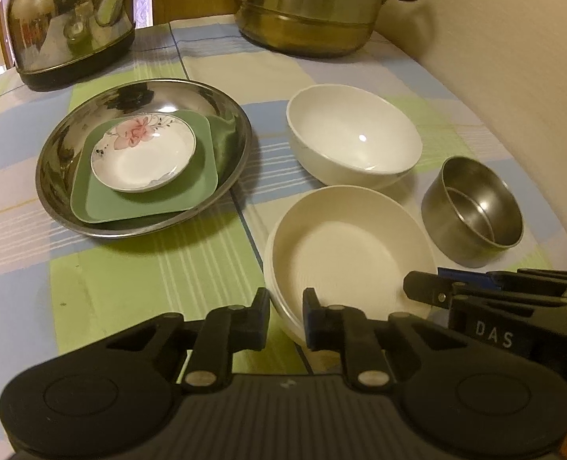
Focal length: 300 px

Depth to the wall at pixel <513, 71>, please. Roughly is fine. 33 cm
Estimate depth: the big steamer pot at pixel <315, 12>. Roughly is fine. 34 cm
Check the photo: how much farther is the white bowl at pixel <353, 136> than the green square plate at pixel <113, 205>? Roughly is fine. 5 cm
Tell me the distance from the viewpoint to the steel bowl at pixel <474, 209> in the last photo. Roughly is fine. 29 cm
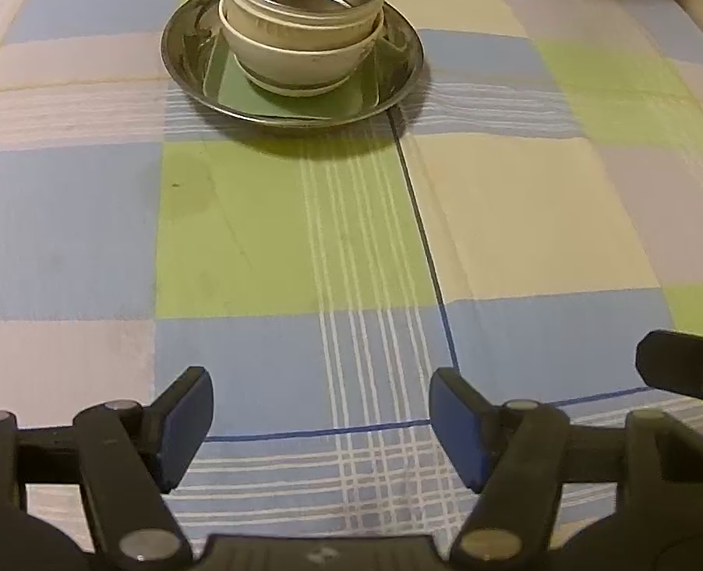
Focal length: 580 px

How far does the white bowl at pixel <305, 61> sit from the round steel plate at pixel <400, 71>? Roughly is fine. 10 cm
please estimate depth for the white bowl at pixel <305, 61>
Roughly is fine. 38 cm
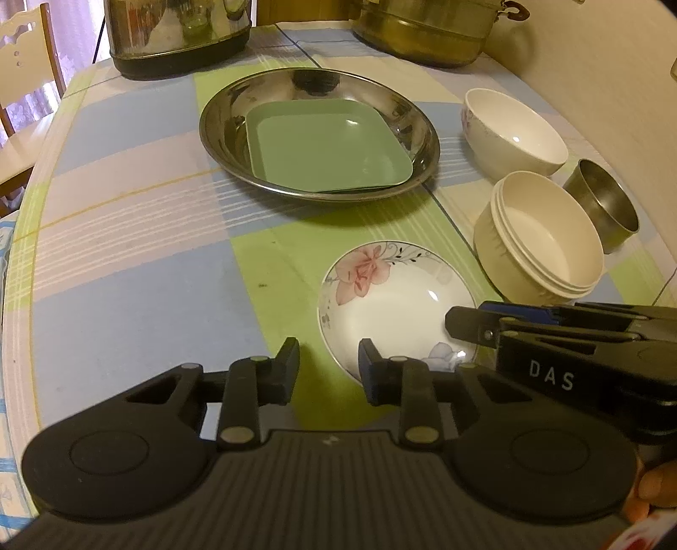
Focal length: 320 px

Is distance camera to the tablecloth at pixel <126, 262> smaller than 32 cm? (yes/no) yes
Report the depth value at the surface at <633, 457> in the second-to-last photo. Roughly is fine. 8 cm
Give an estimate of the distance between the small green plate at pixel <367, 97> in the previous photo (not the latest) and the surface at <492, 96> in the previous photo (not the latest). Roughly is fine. 11 cm
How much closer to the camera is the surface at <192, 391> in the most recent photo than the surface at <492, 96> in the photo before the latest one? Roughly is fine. 39 cm
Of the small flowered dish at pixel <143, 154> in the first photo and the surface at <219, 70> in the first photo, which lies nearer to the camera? the small flowered dish at pixel <143, 154> in the first photo
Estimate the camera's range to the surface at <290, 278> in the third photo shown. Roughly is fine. 21 cm
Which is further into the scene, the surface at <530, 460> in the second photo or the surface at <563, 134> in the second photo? the surface at <563, 134> in the second photo
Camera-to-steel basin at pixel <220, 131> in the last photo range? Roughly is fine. 24 cm
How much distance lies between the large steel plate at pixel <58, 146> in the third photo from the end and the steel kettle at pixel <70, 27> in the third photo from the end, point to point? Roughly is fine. 21 cm
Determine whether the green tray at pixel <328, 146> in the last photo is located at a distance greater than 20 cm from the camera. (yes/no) yes
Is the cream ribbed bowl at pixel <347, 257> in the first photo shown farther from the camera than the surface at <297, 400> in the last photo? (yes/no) yes
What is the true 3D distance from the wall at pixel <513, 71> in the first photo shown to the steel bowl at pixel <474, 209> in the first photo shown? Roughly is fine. 30 cm
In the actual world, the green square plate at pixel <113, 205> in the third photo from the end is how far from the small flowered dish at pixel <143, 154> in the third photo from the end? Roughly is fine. 6 cm
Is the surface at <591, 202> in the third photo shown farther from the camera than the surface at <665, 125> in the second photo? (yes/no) no
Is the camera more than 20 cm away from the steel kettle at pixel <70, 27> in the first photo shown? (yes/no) yes
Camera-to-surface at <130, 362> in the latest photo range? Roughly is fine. 16 cm
